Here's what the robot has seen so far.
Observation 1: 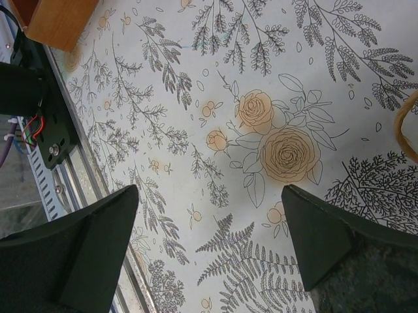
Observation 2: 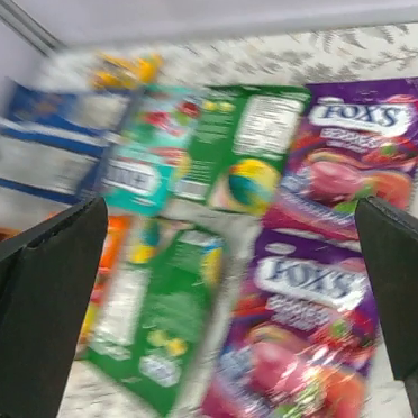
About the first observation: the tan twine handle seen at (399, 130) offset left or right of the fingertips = Right 3.9 inches
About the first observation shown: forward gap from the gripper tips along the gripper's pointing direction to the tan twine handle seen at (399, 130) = 0.6 inches
